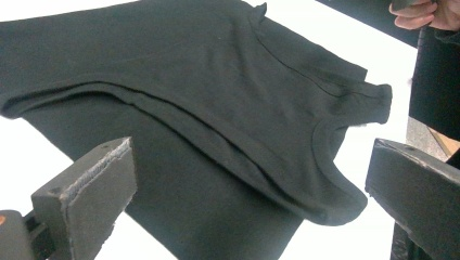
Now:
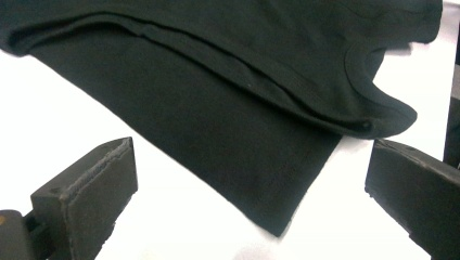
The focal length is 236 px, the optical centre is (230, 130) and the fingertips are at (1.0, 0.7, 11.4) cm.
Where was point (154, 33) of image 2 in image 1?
[143, 102]
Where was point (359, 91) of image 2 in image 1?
[322, 171]
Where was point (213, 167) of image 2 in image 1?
[184, 241]
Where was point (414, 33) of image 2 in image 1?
[371, 115]
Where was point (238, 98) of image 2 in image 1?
[214, 172]
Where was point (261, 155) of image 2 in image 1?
[231, 232]
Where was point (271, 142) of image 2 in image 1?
[242, 219]
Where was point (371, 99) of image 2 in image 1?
[331, 180]
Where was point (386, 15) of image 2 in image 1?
[349, 97]
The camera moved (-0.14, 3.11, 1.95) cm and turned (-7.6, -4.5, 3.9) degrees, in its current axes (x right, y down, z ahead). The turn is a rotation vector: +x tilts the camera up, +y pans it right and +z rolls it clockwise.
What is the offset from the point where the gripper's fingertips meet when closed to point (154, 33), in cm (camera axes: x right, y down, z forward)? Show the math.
In image 1: (143, 102)
Lens distortion: small
Without the rotation = (143, 102) rotated by (7.6, 4.5, -3.9) degrees = (159, 76)
Shift in y = 76 − 33 = 43 px
Pixels from centre = 76 − 130 = -54 px
Depth = (focal length × move down − pixels from centre × move ahead) / shift = (236 × 3.11 − (-54) × 1.95) / 43 = (733.96 − (-105.3)) / 43 = 839.26 / 43 = 19.5 cm
Right of the camera = (x − centre x) × depth / focal length = (154 − 230) × 19.5 / 236 = -6.3 cm
Down from the camera = (y − centre y) × depth / focal length = (33 − 130) × 19.5 / 236 = -8.0 cm
Offset = (right, down, depth) − fingertips = (-6.3, -8.0, 19.5) − (1.0, 0.7, 11.4) = (-7.3, -8.7, 8.1) cm
Would closing now pinch that exact spot? no
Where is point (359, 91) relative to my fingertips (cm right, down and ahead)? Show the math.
In image 1: (322, 171)
Lens distortion: small
Without the rotation = (322, 171) rotated by (7.6, 4.5, -3.9) degrees = (344, 133)
Shift in y = 133 − 91 = 42 px
Pixels from centre = 133 − 130 = 3 px
Depth = (focal length × move down − pixels from centre × move ahead) / shift = (236 × 3.11 − 3 × 1.95) / 42 = (733.96 − 5.85) / 42 = 728.11 / 42 = 17.3 cm
Right of the camera = (x − centre x) × depth / focal length = (359 − 230) × 17.3 / 236 = 9.5 cm
Down from the camera = (y − centre y) × depth / focal length = (91 − 130) × 17.3 / 236 = -2.9 cm
Offset = (right, down, depth) − fingertips = (9.5, -2.9, 17.3) − (1.0, 0.7, 11.4) = (8.5, -3.6, 5.9) cm
Would closing now pinch that exact spot? no
